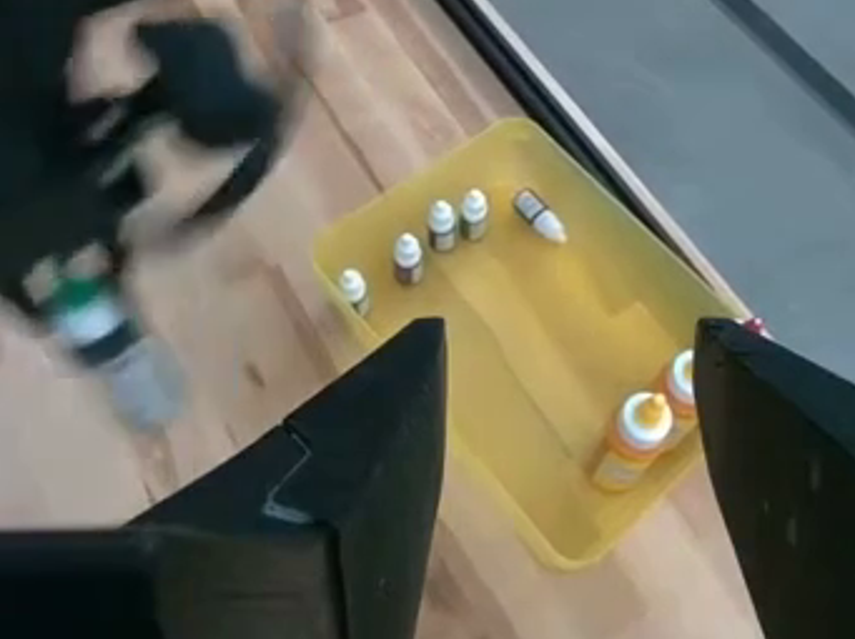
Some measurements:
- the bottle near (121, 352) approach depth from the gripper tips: 21.3 centimetres
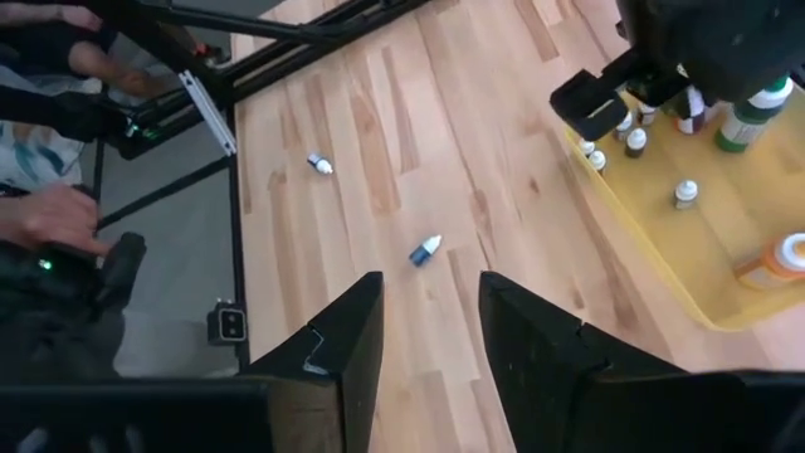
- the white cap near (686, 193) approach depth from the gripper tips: 29.2 centimetres
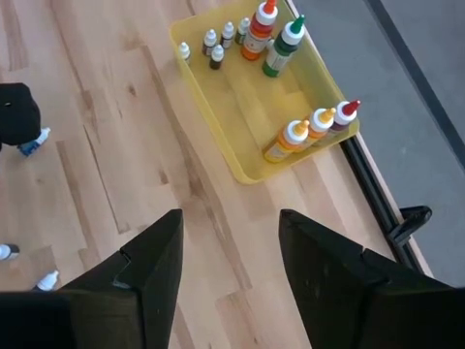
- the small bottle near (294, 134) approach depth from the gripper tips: 28.2 centimetres
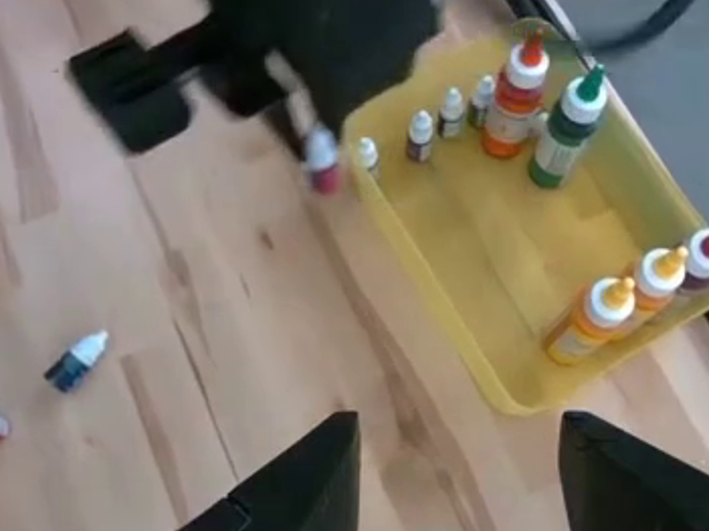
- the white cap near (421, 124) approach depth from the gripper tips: 41.5 centimetres
